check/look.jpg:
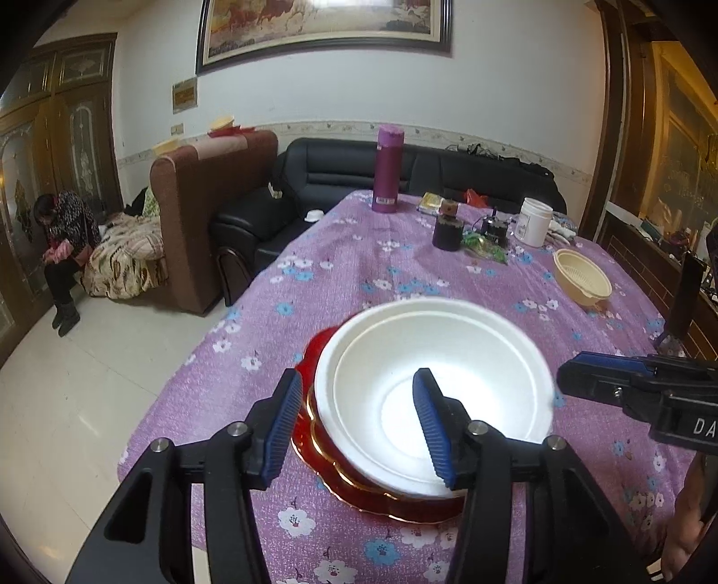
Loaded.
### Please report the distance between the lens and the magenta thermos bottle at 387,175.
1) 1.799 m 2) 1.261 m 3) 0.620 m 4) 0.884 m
3

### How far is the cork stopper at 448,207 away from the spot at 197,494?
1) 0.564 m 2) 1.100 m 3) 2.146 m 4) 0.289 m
1

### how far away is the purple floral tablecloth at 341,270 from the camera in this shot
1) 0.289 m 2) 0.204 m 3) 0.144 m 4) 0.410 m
4

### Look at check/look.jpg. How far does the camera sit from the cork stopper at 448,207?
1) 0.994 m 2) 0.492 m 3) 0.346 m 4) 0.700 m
2

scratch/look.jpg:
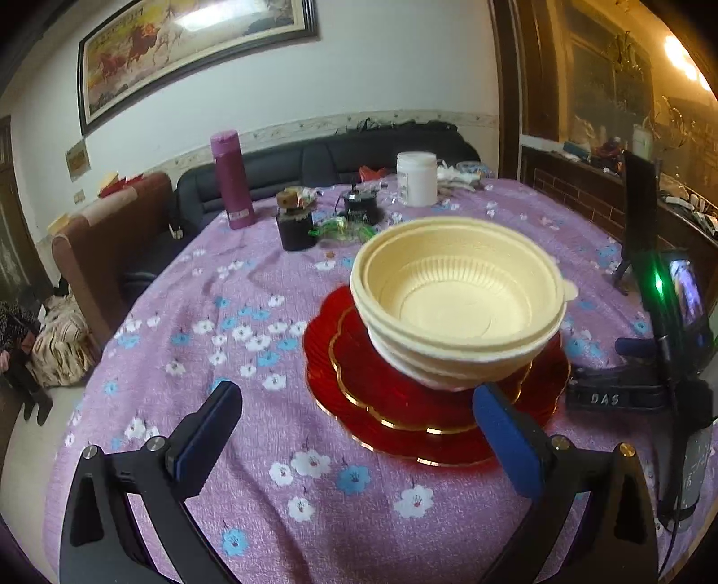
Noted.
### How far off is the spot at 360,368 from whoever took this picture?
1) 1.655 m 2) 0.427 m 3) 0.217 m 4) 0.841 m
3

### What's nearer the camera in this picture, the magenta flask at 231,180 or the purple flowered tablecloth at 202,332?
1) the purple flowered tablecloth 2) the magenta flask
1

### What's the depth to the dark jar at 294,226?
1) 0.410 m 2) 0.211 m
1

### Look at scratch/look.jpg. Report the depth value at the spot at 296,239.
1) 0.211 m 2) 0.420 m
2

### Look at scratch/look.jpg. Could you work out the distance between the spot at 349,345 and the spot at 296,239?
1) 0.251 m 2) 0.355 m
1

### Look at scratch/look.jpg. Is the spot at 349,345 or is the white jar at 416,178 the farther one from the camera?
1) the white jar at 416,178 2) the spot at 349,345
1

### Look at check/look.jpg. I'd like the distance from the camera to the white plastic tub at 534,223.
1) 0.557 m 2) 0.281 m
1

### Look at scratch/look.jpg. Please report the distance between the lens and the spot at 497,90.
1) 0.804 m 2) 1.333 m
2

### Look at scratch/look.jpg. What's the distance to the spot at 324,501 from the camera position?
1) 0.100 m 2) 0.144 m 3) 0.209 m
2

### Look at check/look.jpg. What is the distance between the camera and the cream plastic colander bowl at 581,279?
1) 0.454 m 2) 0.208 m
1

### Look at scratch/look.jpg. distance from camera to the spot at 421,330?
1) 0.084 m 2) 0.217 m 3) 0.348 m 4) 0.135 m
4

